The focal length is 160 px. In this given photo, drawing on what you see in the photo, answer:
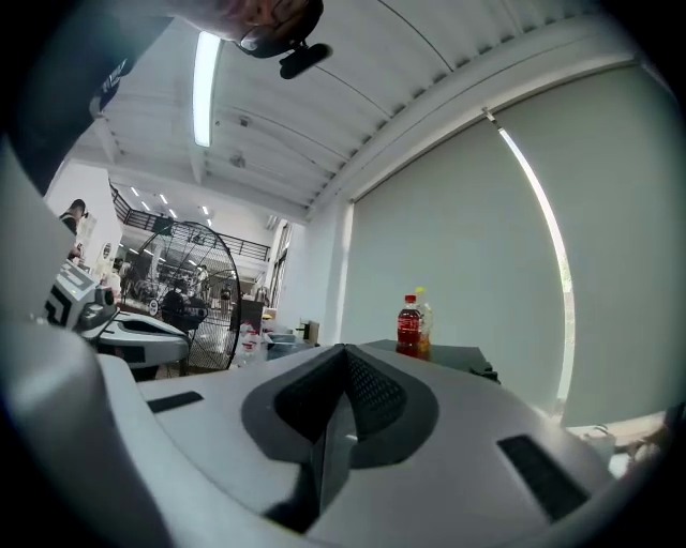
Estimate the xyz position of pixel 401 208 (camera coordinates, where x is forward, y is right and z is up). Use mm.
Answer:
(1373, 499, 534)

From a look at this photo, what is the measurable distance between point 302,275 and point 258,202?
4.950 feet

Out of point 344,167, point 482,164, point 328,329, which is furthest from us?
point 344,167

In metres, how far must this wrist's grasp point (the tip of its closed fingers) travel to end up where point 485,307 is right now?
0.97

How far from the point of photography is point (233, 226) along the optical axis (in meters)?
6.31

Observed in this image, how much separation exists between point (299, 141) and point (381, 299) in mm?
1976

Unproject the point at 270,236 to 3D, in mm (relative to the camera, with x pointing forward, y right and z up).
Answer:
(7187, -3570, 1480)

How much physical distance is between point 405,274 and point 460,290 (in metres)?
0.43

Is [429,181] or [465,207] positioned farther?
[429,181]

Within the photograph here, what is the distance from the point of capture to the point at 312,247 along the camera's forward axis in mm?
2434

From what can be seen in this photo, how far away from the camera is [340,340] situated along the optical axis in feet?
5.44

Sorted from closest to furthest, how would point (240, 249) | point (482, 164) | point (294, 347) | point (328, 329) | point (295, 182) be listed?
point (482, 164), point (294, 347), point (328, 329), point (295, 182), point (240, 249)

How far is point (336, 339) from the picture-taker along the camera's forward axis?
164.6 cm

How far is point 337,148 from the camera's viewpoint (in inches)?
66.55

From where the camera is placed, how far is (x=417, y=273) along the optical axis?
1.11 meters

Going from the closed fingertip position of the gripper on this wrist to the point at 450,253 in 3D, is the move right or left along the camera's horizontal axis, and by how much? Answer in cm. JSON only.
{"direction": "right", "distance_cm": 67.5}

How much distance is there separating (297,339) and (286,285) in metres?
1.81

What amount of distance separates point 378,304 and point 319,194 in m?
2.04

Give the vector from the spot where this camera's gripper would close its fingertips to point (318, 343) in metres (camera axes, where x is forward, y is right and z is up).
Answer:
(1.500, -0.281, -0.752)

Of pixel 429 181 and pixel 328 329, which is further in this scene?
pixel 328 329

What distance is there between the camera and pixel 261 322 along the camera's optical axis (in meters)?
2.56

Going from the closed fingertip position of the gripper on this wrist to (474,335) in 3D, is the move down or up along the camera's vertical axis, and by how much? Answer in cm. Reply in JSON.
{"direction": "down", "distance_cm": 31.8}

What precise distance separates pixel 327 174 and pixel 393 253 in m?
1.59

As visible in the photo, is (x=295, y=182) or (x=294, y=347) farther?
(x=295, y=182)

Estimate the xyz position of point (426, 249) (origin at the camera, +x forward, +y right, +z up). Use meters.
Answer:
(1.090, 0.574, 0.124)

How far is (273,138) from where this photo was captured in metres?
1.54

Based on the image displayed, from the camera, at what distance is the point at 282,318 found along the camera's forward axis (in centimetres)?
309.4
